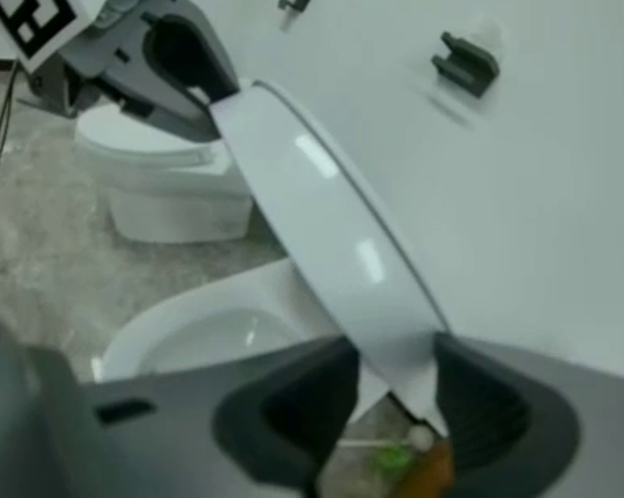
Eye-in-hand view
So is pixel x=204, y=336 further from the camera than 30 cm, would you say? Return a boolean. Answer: true
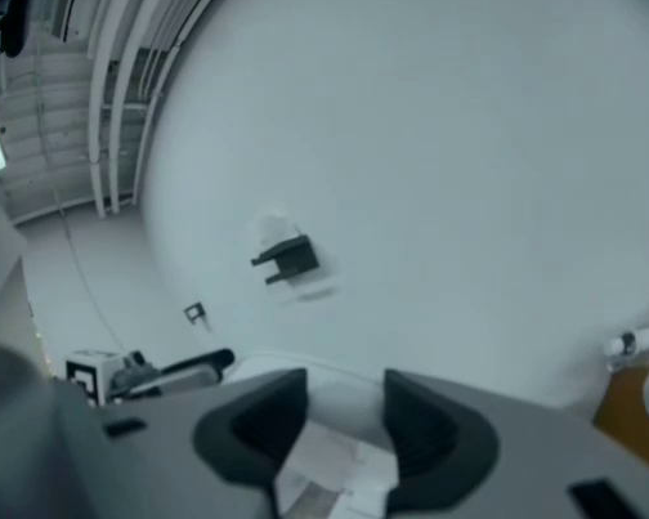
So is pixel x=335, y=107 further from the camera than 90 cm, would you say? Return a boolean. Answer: false
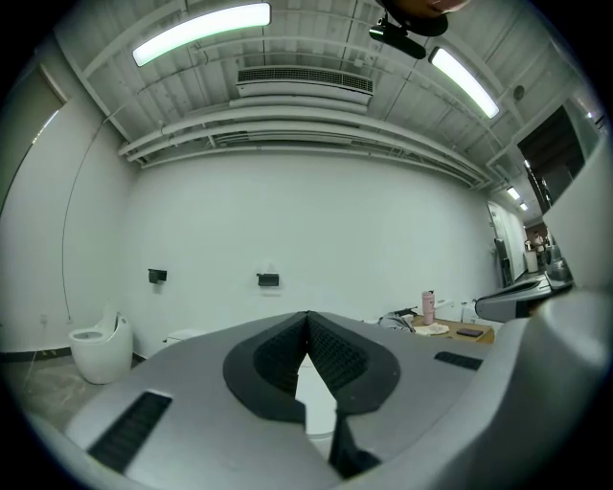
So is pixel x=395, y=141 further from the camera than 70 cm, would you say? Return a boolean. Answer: true
